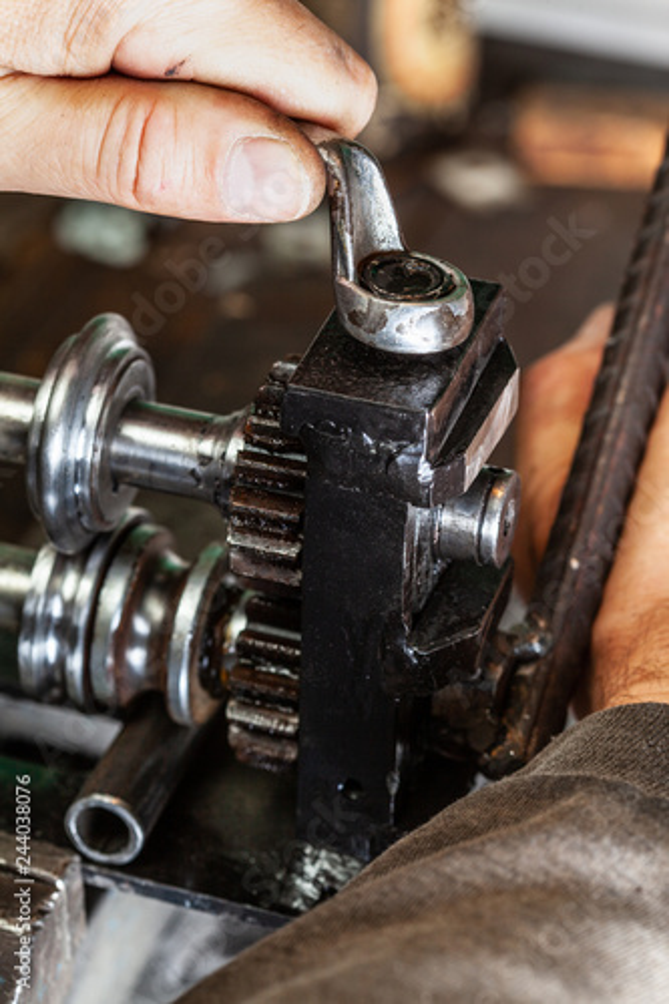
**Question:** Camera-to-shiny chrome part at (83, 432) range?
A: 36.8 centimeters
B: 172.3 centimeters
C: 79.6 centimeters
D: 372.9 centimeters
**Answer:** A

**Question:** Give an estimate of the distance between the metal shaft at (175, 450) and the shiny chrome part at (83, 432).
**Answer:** 1.9 centimeters

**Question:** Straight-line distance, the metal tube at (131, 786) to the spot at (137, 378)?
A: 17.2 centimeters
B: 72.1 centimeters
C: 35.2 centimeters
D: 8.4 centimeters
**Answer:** D

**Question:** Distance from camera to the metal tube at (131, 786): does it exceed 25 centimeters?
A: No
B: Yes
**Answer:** B

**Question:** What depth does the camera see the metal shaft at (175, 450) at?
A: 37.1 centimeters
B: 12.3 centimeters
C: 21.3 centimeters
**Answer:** A

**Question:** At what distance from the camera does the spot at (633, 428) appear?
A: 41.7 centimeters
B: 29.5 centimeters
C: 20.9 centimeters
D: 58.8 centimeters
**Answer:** A

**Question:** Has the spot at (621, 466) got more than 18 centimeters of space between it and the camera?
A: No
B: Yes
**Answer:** B

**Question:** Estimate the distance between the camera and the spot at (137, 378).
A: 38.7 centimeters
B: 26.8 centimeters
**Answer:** A

